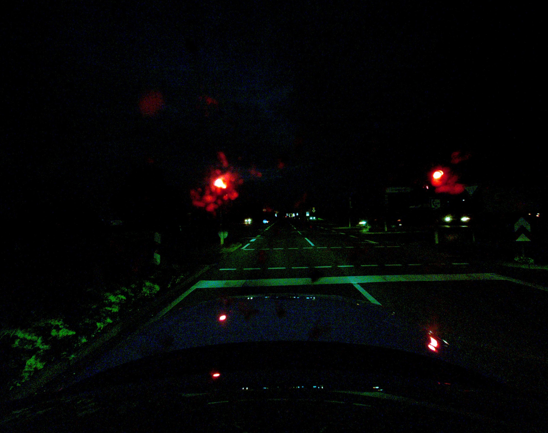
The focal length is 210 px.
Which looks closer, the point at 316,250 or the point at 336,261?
the point at 336,261

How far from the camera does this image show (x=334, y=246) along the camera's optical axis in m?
10.1

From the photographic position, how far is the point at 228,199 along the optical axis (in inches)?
426

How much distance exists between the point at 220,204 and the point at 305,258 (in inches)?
221

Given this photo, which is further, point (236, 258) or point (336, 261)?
point (236, 258)

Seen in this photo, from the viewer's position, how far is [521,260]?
18.6 feet

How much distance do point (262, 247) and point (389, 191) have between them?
13.1 m

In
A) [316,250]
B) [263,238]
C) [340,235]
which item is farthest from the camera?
[340,235]

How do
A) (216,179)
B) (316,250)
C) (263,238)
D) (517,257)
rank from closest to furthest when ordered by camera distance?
1. (517,257)
2. (316,250)
3. (216,179)
4. (263,238)

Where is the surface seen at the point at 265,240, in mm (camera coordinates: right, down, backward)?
(-573, 1558, -13489)

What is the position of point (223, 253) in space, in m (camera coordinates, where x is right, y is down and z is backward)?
(-2.13, 1.56, -8.76)

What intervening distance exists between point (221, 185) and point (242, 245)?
334cm

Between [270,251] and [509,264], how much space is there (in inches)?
301

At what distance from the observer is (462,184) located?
33.3 feet

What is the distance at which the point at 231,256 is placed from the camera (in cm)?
828

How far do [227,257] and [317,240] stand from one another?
21.3ft

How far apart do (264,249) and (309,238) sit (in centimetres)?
524

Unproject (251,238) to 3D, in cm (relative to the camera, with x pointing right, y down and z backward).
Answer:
(-169, 160, -1524)

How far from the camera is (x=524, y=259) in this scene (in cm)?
561

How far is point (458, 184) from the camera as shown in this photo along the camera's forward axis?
10.2 metres

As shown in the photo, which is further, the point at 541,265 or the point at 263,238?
the point at 263,238

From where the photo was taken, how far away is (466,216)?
22.0 meters

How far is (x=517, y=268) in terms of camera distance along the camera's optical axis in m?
5.47
